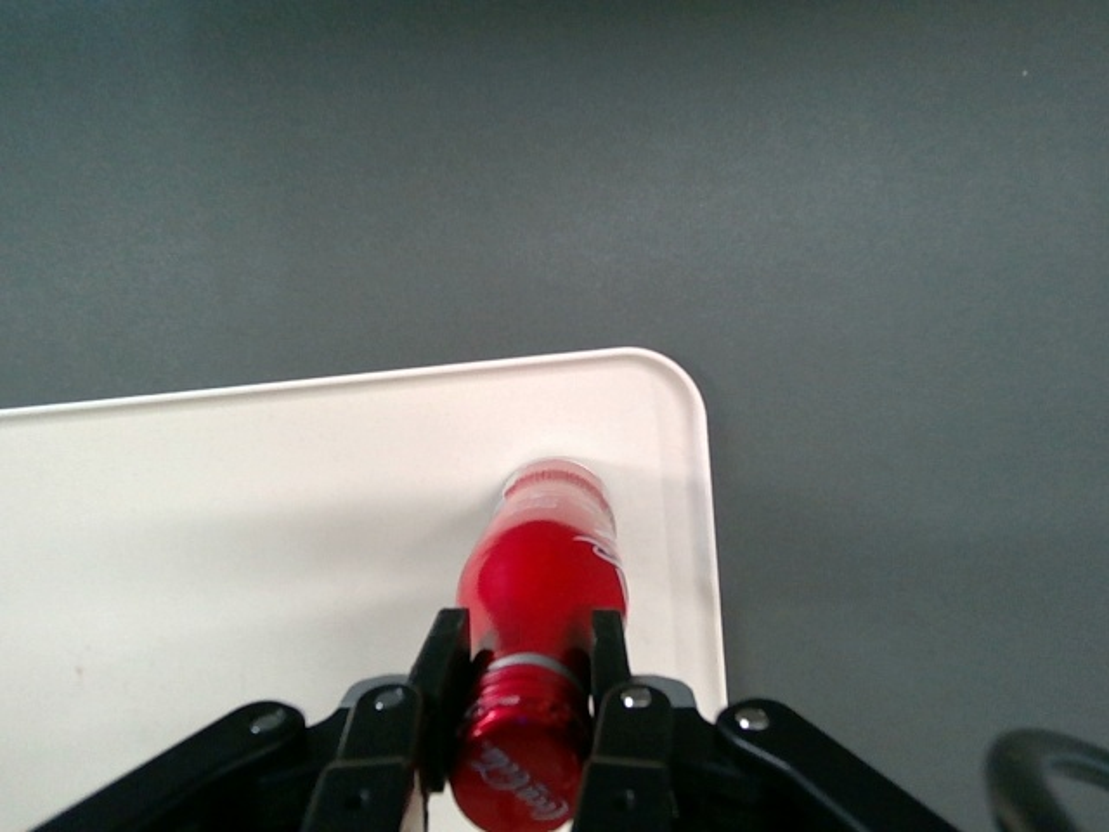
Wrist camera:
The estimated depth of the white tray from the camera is 12.3 inches.
